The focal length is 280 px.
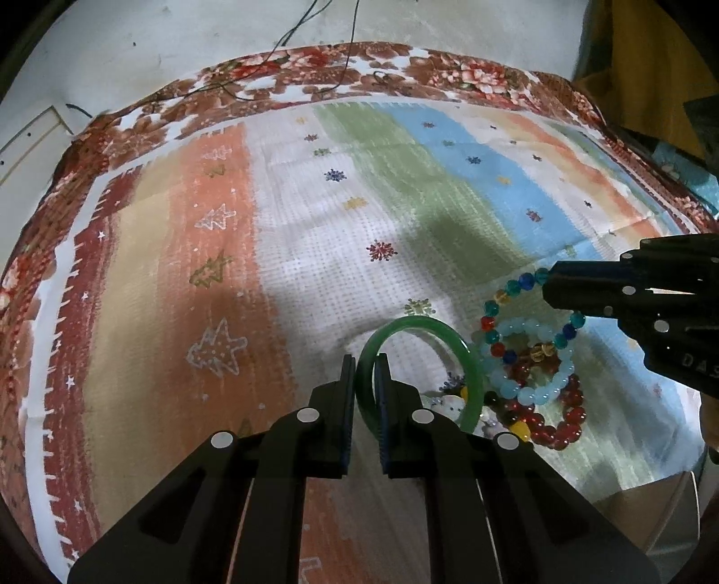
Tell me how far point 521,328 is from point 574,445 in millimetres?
96

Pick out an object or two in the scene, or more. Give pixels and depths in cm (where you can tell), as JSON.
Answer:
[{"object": "pale blue bead bracelet", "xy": [535, 395]}, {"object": "dark red bead bracelet", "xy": [562, 427]}, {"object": "floral cover", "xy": [315, 86], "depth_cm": 47.0}, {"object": "striped cloth", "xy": [315, 225], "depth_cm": 22.1}, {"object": "green bangle", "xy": [454, 342]}]

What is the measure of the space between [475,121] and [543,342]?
442 millimetres

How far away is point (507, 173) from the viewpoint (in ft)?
0.986

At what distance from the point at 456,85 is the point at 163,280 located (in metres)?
0.818

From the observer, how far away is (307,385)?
0.149 m

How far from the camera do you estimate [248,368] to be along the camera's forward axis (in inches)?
5.94

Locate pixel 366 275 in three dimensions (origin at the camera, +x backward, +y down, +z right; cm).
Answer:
(-19.6, -1.5, 0.2)

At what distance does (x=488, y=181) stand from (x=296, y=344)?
10.99 inches

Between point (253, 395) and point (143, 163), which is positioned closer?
point (253, 395)

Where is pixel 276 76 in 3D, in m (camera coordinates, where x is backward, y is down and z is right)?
(-0.490, -0.538, -0.213)

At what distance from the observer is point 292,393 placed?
14.6 cm

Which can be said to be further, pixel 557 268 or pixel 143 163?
pixel 143 163

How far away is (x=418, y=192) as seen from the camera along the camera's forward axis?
258mm

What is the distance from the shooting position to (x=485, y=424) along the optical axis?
13.7 centimetres

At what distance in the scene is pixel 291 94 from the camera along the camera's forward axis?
43.9 cm

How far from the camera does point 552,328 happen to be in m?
0.177

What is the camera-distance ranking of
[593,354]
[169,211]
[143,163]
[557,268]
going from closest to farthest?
[557,268], [593,354], [169,211], [143,163]
